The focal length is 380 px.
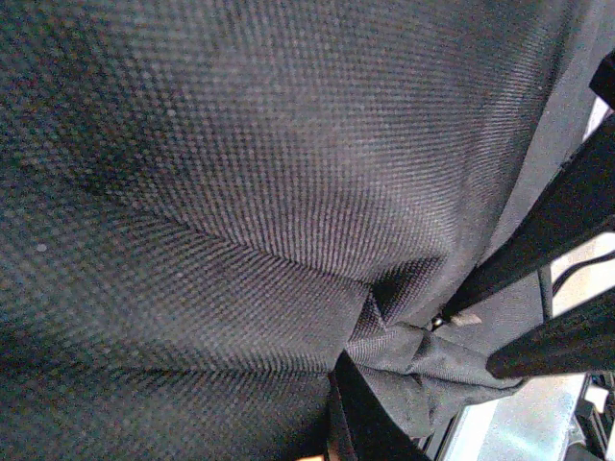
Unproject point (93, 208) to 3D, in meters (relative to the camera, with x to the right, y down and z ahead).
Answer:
(-0.032, -0.004, 0.057)

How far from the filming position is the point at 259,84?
57 millimetres

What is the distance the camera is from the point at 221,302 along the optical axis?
0.216 ft

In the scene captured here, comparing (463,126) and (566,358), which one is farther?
(566,358)

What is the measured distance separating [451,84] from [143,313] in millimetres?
77

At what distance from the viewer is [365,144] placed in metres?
0.07

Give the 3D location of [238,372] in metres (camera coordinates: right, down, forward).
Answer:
(-0.012, 0.025, 0.067)

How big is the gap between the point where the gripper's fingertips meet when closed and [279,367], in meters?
0.02

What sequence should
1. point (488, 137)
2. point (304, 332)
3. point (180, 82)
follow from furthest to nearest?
point (488, 137) > point (304, 332) > point (180, 82)

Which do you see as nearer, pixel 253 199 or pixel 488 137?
pixel 253 199

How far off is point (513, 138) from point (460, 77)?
0.04m

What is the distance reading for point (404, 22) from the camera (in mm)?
67

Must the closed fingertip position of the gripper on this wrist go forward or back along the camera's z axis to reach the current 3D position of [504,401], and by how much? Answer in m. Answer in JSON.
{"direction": "forward", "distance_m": 0.329}

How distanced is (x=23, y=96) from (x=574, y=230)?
125 mm

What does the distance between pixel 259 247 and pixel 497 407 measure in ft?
1.46

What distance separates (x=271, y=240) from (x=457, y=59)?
0.06m

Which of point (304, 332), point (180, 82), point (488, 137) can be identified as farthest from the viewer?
point (488, 137)

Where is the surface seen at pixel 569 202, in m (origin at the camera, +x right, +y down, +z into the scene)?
(0.073, -0.008, 0.102)

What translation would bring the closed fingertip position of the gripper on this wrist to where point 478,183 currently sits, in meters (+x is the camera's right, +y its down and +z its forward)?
(0.047, -0.048, 0.007)

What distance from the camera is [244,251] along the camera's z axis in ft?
0.23

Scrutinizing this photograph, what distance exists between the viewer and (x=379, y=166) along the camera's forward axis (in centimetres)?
7.5

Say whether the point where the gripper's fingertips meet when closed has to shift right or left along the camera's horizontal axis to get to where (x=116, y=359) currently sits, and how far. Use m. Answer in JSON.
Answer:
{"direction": "left", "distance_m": 0.029}

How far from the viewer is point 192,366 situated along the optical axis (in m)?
0.06

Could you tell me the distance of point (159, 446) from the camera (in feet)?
0.18

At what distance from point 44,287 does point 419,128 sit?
0.240 ft

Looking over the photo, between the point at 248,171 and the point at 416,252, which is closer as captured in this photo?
the point at 248,171

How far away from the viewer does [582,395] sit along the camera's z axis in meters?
0.69
